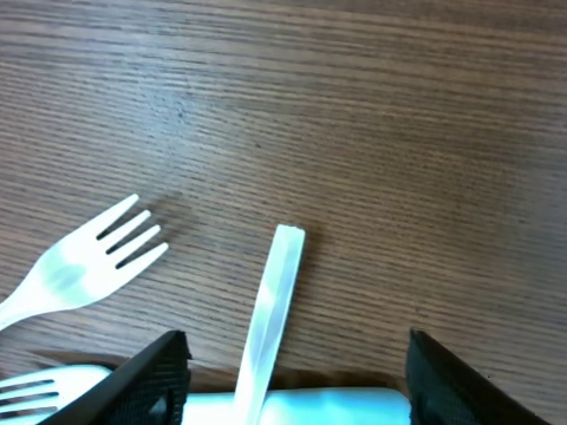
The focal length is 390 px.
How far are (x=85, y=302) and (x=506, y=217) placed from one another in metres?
0.156

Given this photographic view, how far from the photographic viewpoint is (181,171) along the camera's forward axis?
141 mm

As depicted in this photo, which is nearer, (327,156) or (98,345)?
(327,156)

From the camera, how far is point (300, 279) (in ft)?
0.463

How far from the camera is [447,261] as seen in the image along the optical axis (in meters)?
0.134

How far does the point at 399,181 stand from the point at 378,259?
0.094ft

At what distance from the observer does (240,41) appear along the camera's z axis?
13.2 centimetres

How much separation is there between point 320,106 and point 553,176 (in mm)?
83

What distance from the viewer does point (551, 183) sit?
4.97 inches

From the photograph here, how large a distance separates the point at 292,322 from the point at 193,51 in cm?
10.4

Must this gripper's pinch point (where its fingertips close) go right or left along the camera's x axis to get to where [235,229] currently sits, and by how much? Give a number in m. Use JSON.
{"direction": "left", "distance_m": 0.021}

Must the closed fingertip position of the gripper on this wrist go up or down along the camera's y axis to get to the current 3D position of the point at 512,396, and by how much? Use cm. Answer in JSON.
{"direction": "down", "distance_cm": 3.5}

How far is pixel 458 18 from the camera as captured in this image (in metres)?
0.123

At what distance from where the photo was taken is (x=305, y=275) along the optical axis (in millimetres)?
141

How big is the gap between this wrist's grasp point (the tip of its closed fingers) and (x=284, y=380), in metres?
0.061

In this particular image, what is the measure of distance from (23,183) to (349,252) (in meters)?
0.126

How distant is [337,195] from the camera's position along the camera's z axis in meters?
0.136

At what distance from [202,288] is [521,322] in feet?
0.386

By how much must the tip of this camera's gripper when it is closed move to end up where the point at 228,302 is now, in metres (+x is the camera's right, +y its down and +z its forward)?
(-0.024, 0.000, 0.051)

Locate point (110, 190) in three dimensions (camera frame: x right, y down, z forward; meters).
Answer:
(-0.064, -0.008, 0.145)

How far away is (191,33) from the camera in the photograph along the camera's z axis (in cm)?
13.4

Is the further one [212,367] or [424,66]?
[212,367]

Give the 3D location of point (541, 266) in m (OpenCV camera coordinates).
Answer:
(0.091, 0.019, 0.130)

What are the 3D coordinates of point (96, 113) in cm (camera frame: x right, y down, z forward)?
(-6.8, -3.6, 14.2)

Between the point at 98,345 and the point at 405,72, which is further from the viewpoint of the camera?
the point at 98,345
